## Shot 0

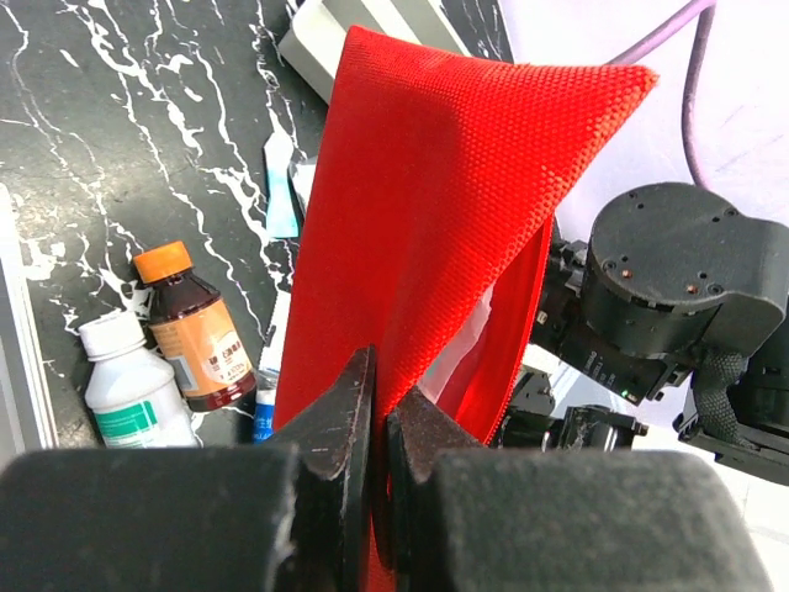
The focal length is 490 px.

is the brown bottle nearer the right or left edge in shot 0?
Left.
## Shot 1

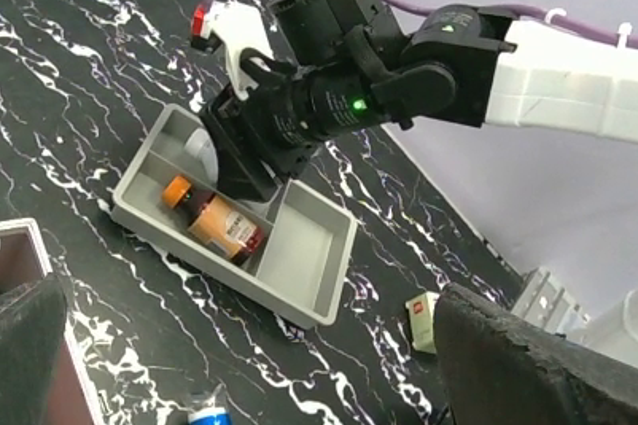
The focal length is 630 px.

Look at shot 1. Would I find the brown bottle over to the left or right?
Left.
